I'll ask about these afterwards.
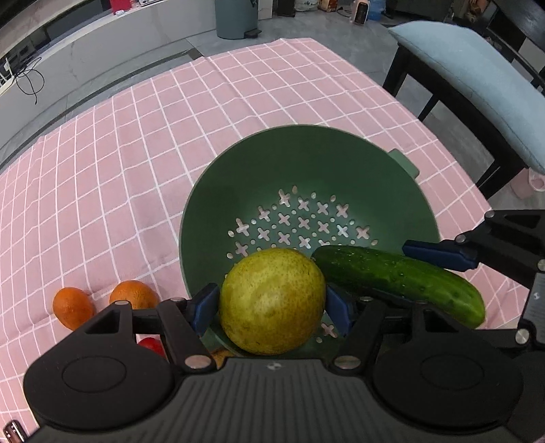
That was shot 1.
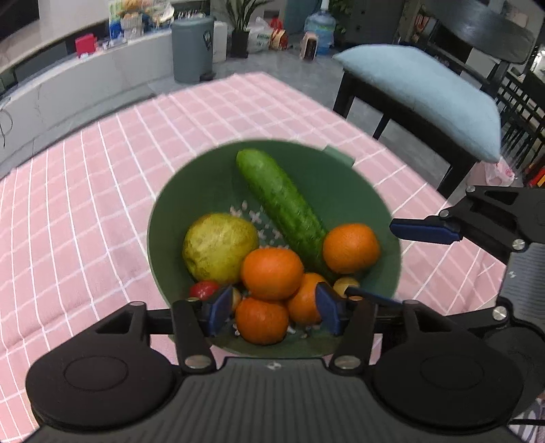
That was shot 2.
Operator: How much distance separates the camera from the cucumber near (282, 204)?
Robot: About 22.1 centimeters
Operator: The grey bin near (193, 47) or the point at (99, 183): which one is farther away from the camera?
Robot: The grey bin near (193, 47)
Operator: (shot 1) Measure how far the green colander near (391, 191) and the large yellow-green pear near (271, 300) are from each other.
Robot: About 15.8 centimeters
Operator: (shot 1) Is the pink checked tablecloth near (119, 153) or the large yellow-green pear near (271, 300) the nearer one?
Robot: The large yellow-green pear
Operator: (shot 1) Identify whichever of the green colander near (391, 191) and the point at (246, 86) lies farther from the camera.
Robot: The point at (246, 86)
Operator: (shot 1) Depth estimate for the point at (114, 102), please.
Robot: About 33.5 centimeters
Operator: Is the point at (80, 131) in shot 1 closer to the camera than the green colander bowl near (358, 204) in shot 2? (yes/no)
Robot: No
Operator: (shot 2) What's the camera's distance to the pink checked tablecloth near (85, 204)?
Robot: About 26.4 centimeters
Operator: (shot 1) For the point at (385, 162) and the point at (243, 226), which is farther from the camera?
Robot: The point at (243, 226)
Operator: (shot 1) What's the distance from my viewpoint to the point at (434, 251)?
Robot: About 14.3 centimeters
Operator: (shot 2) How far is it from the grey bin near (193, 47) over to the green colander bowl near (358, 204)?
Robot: About 144.2 centimeters
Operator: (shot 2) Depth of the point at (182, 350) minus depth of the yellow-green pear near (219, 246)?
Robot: About -12.8 centimeters
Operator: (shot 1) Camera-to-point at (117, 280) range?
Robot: About 22.4 centimeters
